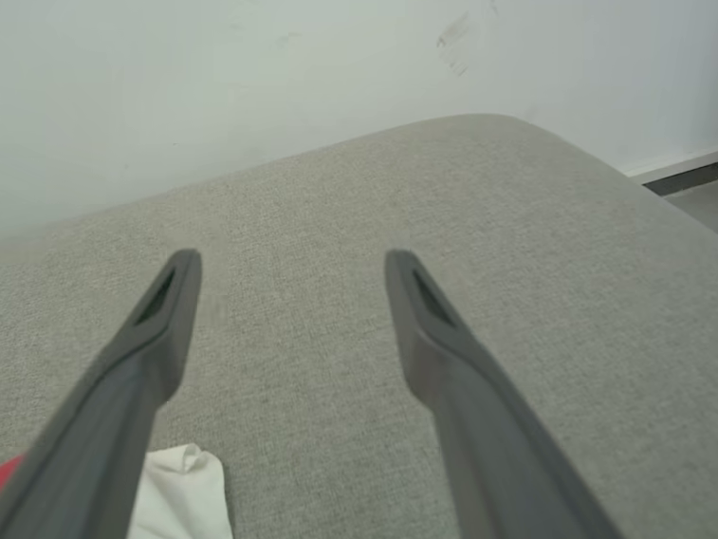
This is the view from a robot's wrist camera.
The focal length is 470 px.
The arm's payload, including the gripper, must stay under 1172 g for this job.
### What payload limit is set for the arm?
The payload must stay under 1172 g.

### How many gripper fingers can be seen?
There are two gripper fingers in view.

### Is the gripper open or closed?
It is open

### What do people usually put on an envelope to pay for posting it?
A postage stamp

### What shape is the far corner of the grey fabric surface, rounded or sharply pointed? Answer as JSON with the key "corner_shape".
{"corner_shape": "rounded"}

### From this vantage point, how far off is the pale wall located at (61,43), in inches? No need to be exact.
Looking through the camera, the pale wall located at (61,43) is about 17 inches away.

